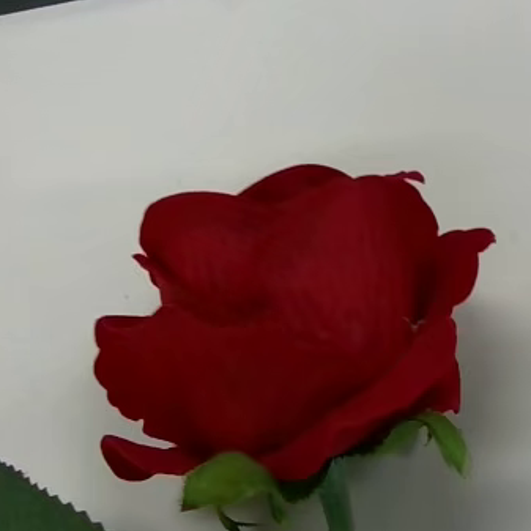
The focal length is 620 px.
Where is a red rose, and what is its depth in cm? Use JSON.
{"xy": [293, 322], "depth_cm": 11.0}
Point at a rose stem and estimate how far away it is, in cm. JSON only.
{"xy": [334, 497], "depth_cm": 14.5}
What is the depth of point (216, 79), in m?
0.213
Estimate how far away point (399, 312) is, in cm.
12.1
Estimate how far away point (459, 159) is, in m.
0.197
